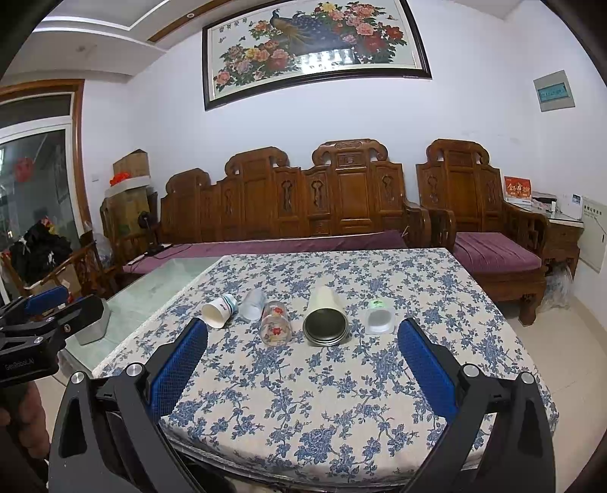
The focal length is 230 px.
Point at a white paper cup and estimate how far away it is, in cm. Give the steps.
Pixel: (218, 312)
Endpoints: (210, 301), (229, 318)
Apparent size = √((229 − 210)² + (318 − 301)²) = 25 px
Actual size ≈ 6.1 cm
Depth = focal length × actual size ÷ apparent size = 230 × 6.1 ÷ 25 = 56.1 cm
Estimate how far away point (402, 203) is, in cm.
143.9
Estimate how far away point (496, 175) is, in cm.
118.8
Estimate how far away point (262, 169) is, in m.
1.654
